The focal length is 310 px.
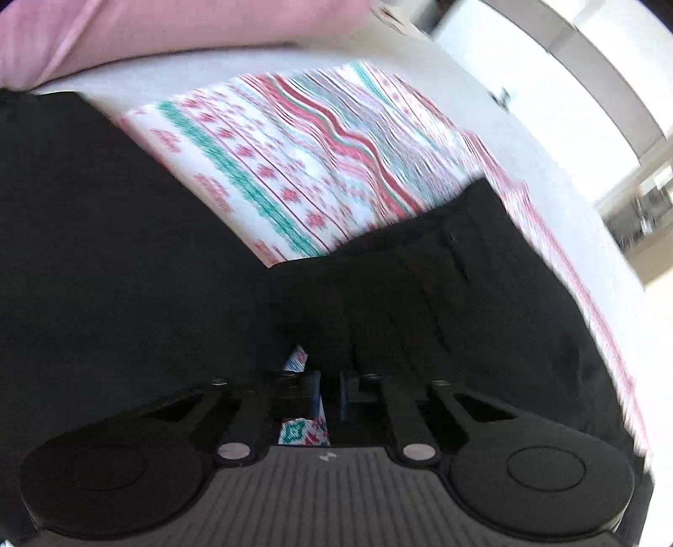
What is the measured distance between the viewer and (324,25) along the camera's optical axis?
298 millimetres

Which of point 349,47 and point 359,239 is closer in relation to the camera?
point 359,239

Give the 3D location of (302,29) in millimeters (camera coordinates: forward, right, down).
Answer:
(294, -34, -325)

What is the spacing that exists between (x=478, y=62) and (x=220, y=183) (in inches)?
85.38

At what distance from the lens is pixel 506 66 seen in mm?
1379

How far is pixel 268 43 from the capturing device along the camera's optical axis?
0.322m

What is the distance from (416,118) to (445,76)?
478mm

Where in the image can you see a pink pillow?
(147, 33)

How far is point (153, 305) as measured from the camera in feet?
0.478

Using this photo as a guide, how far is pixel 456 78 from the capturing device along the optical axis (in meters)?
0.781

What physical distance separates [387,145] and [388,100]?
0.448 feet

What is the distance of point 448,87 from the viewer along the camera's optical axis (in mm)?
662

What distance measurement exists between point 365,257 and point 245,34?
30.1 centimetres

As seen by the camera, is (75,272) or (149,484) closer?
(149,484)

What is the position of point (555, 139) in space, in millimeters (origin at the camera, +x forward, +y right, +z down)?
(1421, 1420, -935)

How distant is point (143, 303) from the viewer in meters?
0.143

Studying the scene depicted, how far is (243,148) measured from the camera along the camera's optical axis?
0.231m

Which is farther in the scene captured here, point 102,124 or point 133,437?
point 102,124
